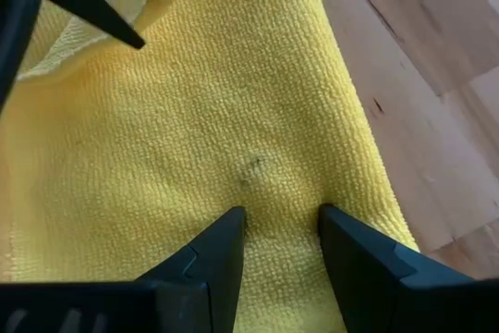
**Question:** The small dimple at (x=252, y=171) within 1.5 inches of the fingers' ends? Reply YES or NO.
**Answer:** YES

